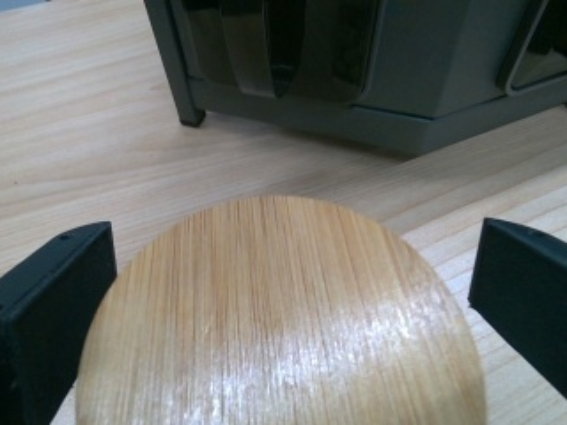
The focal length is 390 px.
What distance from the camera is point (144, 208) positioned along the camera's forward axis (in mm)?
181

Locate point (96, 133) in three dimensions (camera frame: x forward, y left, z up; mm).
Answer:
(220, 111, 47)

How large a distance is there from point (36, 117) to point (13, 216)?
83 millimetres

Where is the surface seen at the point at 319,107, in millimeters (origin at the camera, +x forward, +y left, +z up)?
(194, -18, 53)

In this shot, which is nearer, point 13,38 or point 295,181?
point 295,181

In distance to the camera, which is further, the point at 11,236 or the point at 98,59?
the point at 98,59

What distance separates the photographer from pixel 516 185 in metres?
0.190

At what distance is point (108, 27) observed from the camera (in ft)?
1.007

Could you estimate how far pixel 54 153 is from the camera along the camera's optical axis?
0.696ft

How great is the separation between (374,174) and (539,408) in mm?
110

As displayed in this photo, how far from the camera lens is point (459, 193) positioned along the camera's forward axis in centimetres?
18.6

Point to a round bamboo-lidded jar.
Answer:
(280,319)

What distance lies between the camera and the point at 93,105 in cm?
23.8

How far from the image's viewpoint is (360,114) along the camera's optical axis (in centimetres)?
18.7

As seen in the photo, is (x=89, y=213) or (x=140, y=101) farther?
(x=140, y=101)

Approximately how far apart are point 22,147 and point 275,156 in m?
0.152

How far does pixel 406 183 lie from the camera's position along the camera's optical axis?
0.190 metres
